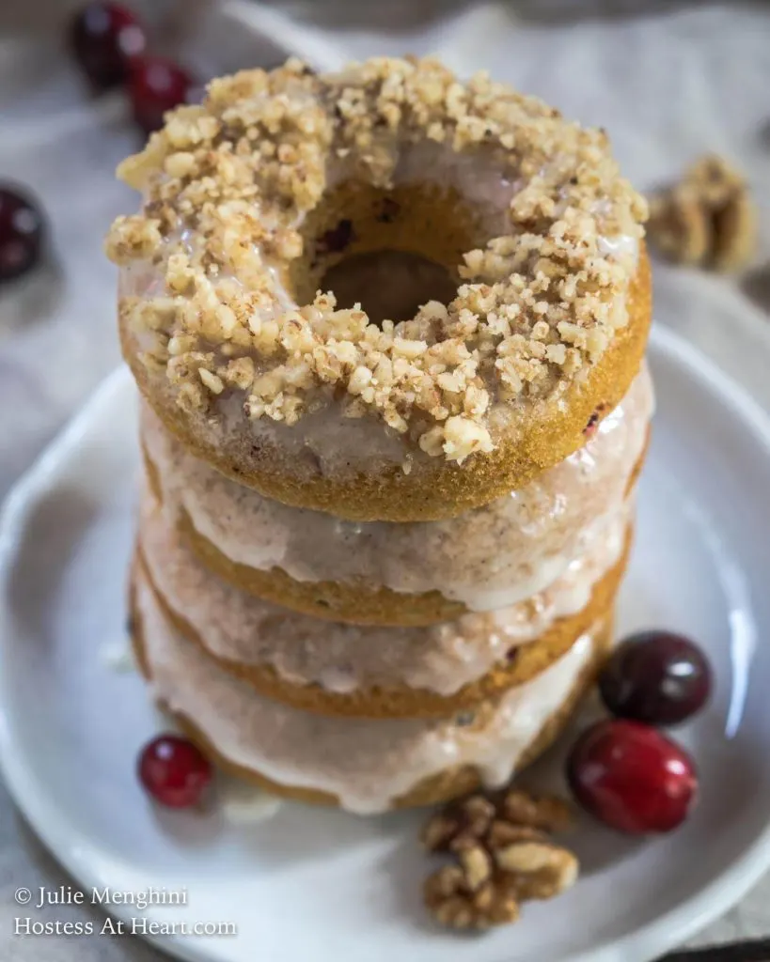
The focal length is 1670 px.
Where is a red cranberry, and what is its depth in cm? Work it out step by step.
Pixel: (632, 777)
Opposite edges: (573, 746), (689, 808)
Size in the image = √((689 − 573)² + (808 − 746)²) = 132 px
Physical size ≈ 2.1 cm
Distance from the camera = focal length × physical size ÷ size in the image = 1670 × 2.1 ÷ 132 = 26.6 cm
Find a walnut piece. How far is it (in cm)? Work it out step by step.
Pixel: (496, 858)
Opposite edges: (426, 903), (570, 810)
Size in the image = √((570 − 426)² + (903 − 810)²) = 171 px
Physical size ≈ 2.7 cm
Distance from the camera = focal length × physical size ÷ size in the image = 1670 × 2.7 ÷ 171 = 26.4 cm
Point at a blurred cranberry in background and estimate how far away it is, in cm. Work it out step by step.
Pixel: (157, 89)
Opposite edges: (142, 128), (169, 60)
Size in the image = √((169 − 142)² + (128 − 60)²) = 73 px
Physical size ≈ 1.8 cm
Distance from the camera = focal length × physical size ÷ size in the image = 1670 × 1.8 ÷ 73 = 41.2 cm
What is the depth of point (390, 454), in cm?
22.1
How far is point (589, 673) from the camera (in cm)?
28.3
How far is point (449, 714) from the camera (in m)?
0.262
